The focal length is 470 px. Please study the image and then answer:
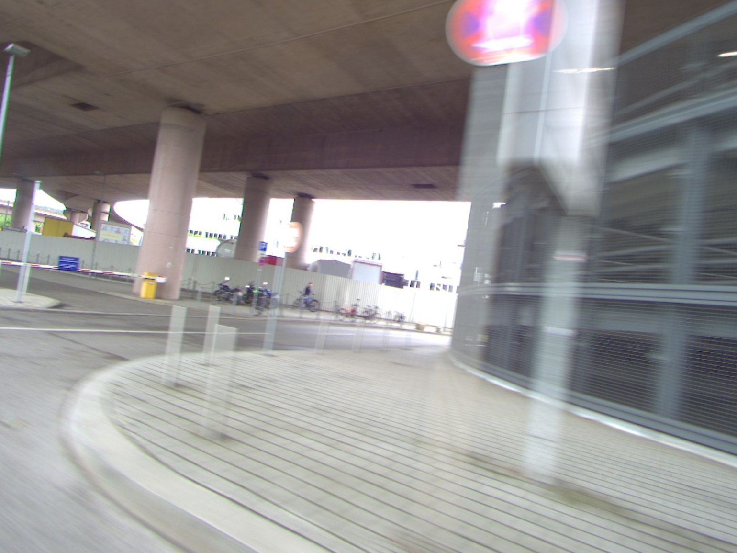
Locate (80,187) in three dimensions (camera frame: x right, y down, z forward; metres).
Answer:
(-35.01, -10.36, 58.66)

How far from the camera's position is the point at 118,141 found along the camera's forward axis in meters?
43.0

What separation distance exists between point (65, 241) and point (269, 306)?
28.7 metres

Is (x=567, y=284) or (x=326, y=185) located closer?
(x=567, y=284)

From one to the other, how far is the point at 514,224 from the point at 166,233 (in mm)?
17042

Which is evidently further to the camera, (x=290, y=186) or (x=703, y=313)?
(x=290, y=186)

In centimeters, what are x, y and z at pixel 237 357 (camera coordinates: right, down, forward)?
(-244, 146, 881)

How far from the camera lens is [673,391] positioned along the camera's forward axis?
6598 millimetres

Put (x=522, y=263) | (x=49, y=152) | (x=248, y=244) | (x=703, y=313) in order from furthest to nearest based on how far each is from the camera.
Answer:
(x=49, y=152) → (x=248, y=244) → (x=522, y=263) → (x=703, y=313)

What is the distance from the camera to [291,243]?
371 inches

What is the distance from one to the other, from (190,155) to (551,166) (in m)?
22.5

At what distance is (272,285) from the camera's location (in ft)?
109

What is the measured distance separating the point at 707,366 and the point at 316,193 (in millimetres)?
28088

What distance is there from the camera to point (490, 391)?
29.9ft

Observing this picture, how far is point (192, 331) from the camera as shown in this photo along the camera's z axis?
13624mm

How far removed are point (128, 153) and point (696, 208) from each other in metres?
48.5

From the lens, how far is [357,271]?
3818 centimetres

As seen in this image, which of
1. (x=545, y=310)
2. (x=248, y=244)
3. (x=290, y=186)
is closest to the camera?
(x=545, y=310)

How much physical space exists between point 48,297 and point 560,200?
18.3 meters

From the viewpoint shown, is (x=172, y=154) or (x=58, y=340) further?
(x=172, y=154)

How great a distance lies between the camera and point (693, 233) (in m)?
6.73

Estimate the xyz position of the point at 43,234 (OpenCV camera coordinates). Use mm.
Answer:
(-31859, -3920, 47304)

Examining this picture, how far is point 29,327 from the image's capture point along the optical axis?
9.81 m
